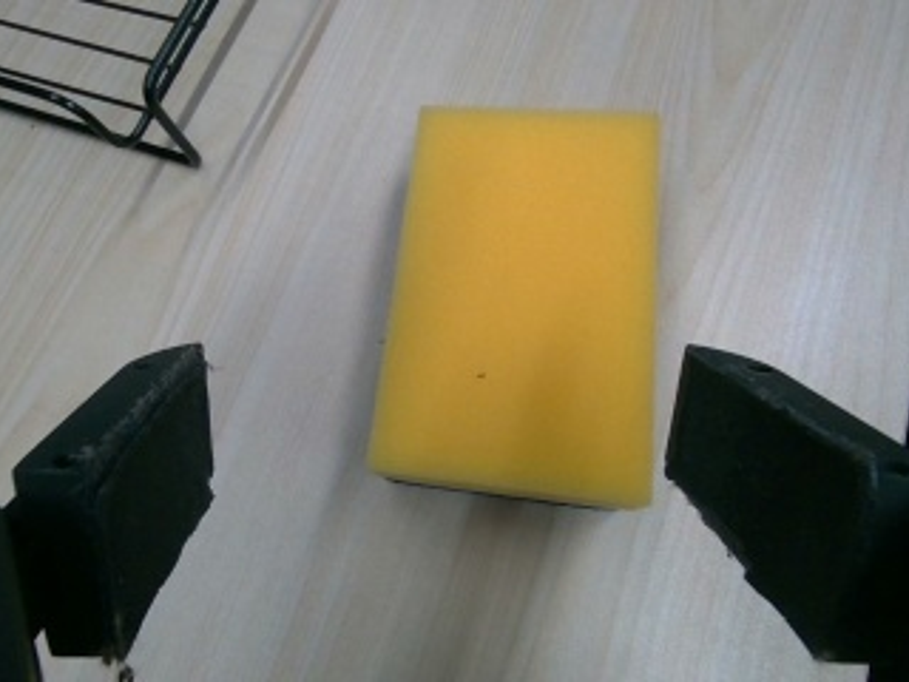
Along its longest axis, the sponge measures 108 mm.
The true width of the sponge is 68 mm.
